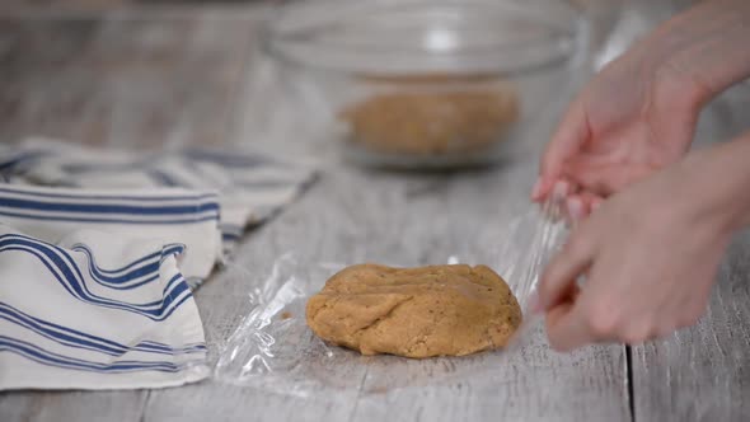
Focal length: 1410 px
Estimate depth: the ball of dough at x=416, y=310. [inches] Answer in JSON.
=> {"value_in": 35.9}
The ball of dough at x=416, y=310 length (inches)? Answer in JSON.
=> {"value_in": 5.5}
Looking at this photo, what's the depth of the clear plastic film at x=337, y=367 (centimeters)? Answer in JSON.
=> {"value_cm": 91.1}
